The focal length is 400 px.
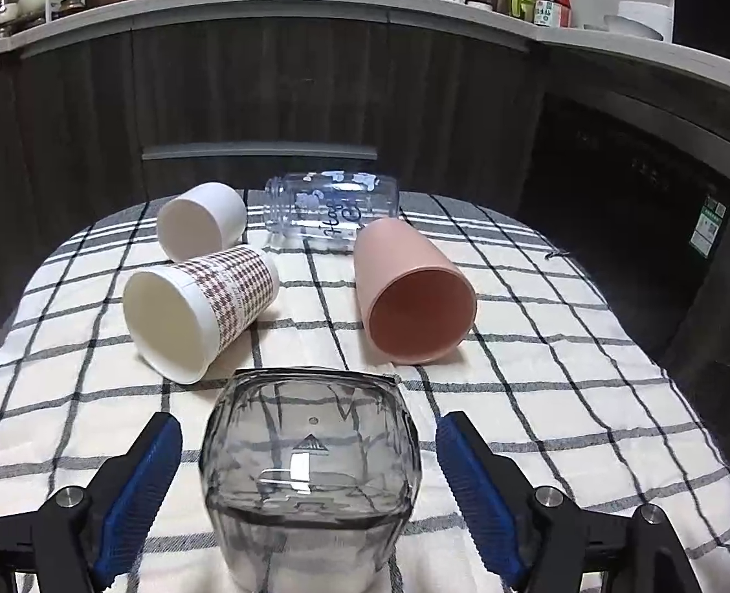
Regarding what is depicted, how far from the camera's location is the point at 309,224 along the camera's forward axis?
36.3 centimetres

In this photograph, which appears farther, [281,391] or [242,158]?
[242,158]

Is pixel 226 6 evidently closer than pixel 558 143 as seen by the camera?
Yes

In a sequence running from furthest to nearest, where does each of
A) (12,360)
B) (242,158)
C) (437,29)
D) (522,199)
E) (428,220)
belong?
(522,199) > (242,158) > (437,29) > (428,220) > (12,360)

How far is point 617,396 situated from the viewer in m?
0.260

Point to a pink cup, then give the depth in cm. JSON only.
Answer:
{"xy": [410, 294], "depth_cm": 28.3}

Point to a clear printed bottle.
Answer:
[332, 210]

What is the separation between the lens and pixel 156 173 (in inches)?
34.63

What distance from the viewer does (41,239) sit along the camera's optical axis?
90.0cm

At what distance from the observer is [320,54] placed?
0.780 metres

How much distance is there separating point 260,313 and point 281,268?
8.7 cm

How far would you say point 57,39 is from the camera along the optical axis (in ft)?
1.982

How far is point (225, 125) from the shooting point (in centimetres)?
84.8

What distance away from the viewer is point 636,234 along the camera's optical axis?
592mm

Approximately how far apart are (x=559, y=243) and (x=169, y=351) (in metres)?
0.868

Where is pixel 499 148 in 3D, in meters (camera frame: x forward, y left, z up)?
(0.951, -0.360, 0.383)

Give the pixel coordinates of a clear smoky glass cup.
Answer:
[310, 481]

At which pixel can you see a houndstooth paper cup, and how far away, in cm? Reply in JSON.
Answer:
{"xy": [197, 313], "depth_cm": 19.7}

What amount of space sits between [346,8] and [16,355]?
88.9cm

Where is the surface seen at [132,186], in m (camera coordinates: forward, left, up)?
(0.889, 0.601, 0.299)

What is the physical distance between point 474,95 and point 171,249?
83.9 centimetres

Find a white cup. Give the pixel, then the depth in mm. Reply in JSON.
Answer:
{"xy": [200, 219], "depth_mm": 303}
